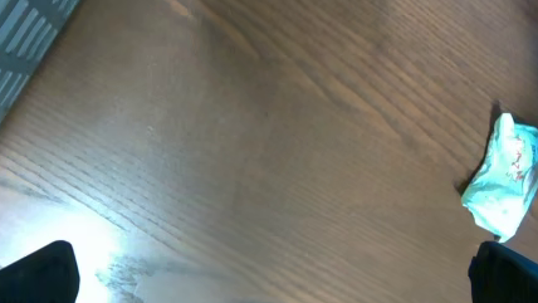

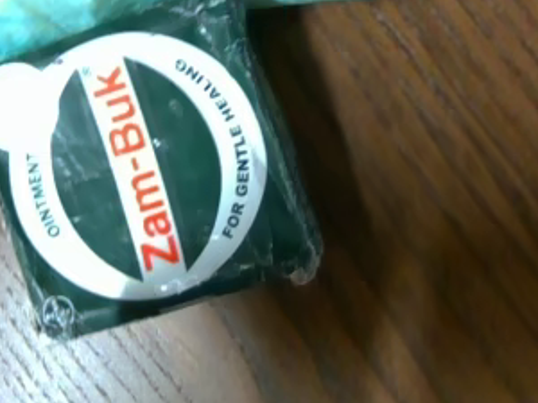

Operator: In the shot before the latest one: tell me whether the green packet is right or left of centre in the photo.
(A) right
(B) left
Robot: A
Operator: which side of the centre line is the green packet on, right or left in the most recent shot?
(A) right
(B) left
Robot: B
